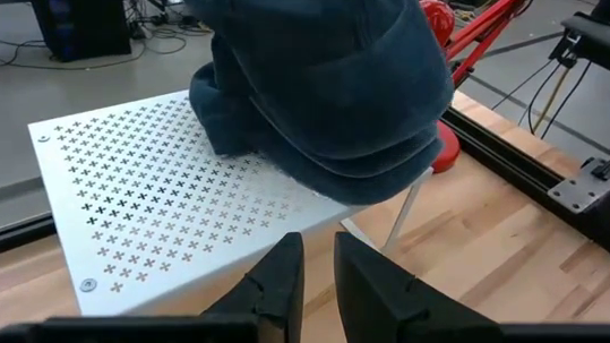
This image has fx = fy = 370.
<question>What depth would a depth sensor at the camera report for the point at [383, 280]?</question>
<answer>About 0.074 metres.</answer>
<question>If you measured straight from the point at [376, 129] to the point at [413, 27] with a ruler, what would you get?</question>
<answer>About 0.080 metres.</answer>
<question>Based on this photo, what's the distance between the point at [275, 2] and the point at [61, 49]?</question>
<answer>About 2.589 metres.</answer>
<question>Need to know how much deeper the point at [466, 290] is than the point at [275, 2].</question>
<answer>About 0.213 metres.</answer>
